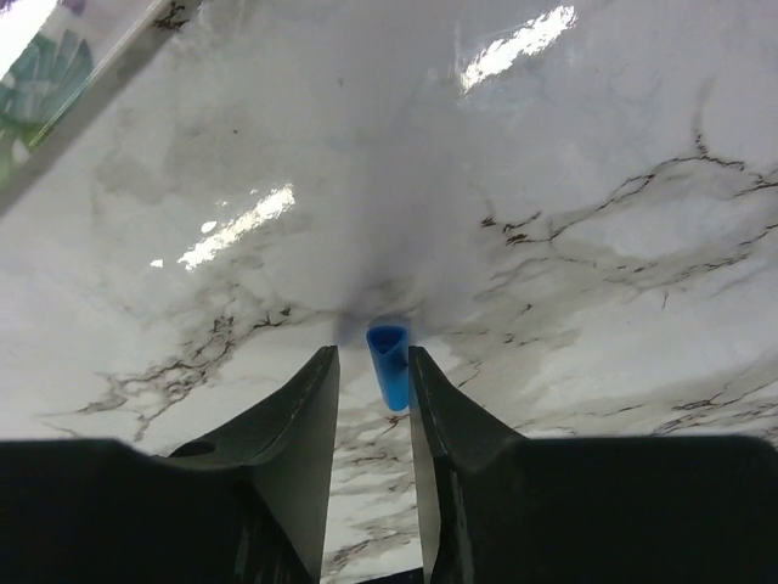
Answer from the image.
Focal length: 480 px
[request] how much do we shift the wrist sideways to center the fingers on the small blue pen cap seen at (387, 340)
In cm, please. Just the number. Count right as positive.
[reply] 0.5
